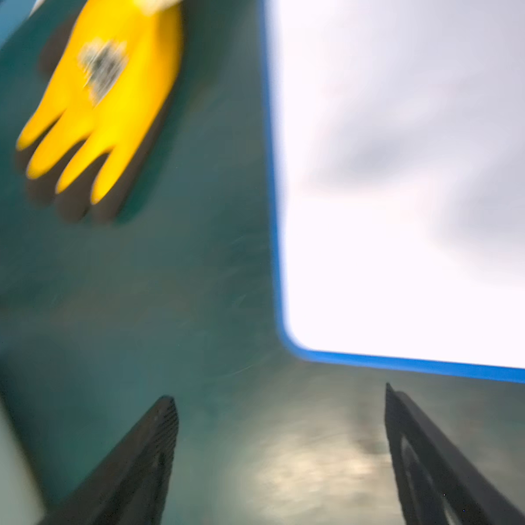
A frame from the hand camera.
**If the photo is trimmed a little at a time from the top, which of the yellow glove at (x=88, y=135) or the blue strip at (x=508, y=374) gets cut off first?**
the yellow glove

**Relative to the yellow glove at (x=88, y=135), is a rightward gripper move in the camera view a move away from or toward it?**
away from

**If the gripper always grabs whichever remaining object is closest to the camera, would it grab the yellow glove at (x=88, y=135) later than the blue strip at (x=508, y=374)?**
yes

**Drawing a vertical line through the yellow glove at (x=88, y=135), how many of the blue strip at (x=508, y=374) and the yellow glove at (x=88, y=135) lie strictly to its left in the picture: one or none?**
none

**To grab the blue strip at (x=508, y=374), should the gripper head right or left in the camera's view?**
right

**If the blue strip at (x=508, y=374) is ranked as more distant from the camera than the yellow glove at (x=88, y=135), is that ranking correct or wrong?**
wrong

